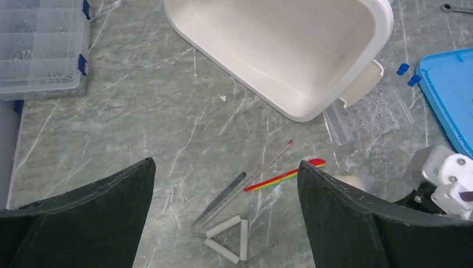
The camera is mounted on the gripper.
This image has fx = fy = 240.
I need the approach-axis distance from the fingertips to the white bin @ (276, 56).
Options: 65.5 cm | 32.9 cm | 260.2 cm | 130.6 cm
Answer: 32.9 cm
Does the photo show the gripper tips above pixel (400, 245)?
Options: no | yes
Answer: yes
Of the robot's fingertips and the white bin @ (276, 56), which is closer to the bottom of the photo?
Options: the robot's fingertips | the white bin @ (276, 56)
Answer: the robot's fingertips
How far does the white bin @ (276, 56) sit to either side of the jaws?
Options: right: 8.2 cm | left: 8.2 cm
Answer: right: 8.2 cm
